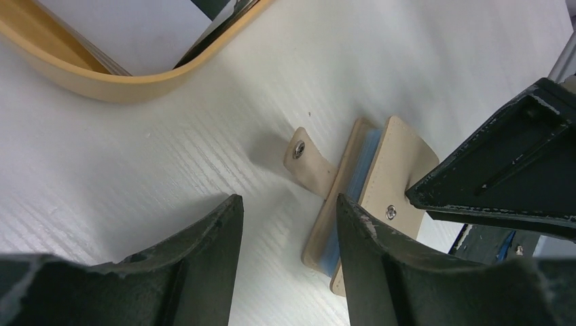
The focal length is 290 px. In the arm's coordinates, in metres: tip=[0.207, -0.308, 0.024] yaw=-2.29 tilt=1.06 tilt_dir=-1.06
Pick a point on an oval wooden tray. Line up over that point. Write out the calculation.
Oval wooden tray: at (70, 73)
Where the gripper would land: (273, 199)
Offset right in the picture ≈ -0.089 m
Offset up in the picture ≈ 0.039 m
Picture right, in the arm's axes = (cos(yaw), sin(yaw)) = (cos(-2.29), sin(-2.29)) = (-0.659, -0.752)
Picture up, in the arm's axes = (-sin(yaw), cos(yaw)) = (0.752, -0.659)
Move = offset right · picture right + offset up · picture up = -0.089 · (-0.659, -0.752) + 0.039 · (0.752, -0.659) = (0.088, 0.041) m
Goal = tip + move = (0.207, -0.308) + (0.088, 0.041) = (0.295, -0.267) m
Distance to move = √(0.088² + 0.041²) = 0.097 m
Lined up already (within 0.02 m)? 0.097 ≥ 0.02, so no
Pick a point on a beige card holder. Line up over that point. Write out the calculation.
Beige card holder: at (405, 159)
Where the gripper would land: (273, 199)
Offset right in the picture ≈ 0.076 m
Offset up in the picture ≈ 0.023 m
Picture right, in the arm's axes = (cos(yaw), sin(yaw)) = (cos(-2.29), sin(-2.29)) = (-0.659, -0.752)
Picture up, in the arm's axes = (-sin(yaw), cos(yaw)) = (0.752, -0.659)
Move = offset right · picture right + offset up · picture up = 0.076 · (-0.659, -0.752) + 0.023 · (0.752, -0.659) = (-0.033, -0.072) m
Goal = tip + move = (0.207, -0.308) + (-0.033, -0.072) = (0.174, -0.380) m
Distance to move = √((-0.033)² + (-0.072)²) = 0.079 m
Lined up already (within 0.02 m)? 0.079 ≥ 0.02, so no
